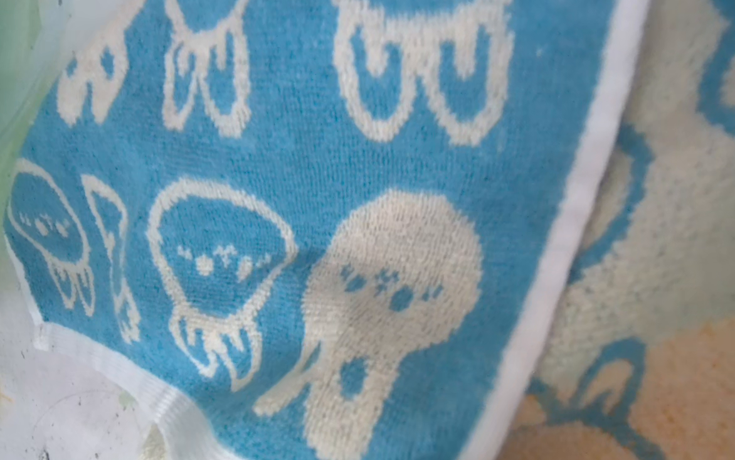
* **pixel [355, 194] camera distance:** 109 mm.
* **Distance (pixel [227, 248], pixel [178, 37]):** 56 mm.
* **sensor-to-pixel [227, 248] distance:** 131 mm.
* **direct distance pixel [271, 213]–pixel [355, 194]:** 28 mm.
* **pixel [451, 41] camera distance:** 92 mm.
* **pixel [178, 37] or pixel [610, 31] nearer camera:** Pixel [610, 31].
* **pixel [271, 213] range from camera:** 122 mm.
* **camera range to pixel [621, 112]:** 83 mm.
